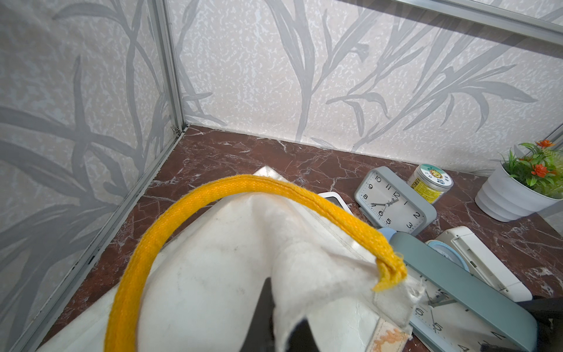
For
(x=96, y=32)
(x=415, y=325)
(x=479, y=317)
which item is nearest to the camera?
(x=479, y=317)

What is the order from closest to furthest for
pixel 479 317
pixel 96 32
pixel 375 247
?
1. pixel 375 247
2. pixel 479 317
3. pixel 96 32

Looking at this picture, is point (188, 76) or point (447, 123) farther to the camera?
point (447, 123)

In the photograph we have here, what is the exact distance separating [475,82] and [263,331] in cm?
80.2

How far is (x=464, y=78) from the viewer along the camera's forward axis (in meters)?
0.552

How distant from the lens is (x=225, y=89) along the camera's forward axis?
0.581 m

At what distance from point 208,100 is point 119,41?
0.244 metres

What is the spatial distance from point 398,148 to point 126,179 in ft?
2.677

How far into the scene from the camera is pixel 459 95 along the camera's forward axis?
0.581 meters

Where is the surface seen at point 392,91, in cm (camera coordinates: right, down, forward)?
(32.8, -22.9, 57.7)

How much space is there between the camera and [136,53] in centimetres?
42.6

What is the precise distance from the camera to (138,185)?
1.581ft

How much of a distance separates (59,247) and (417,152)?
948 mm

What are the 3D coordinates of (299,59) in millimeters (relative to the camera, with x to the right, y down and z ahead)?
(52, -291, 529)

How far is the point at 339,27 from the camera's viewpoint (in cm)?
48.4

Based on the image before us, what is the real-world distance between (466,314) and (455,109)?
61.5 centimetres

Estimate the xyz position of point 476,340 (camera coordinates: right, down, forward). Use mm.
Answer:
(216, 170, 216)

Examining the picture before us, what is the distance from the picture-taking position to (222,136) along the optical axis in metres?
0.597

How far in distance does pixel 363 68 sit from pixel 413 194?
34.0 centimetres

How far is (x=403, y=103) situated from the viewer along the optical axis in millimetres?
598

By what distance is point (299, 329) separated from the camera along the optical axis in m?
0.063

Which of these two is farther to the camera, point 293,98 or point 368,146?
point 368,146

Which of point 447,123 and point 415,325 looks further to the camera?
point 447,123
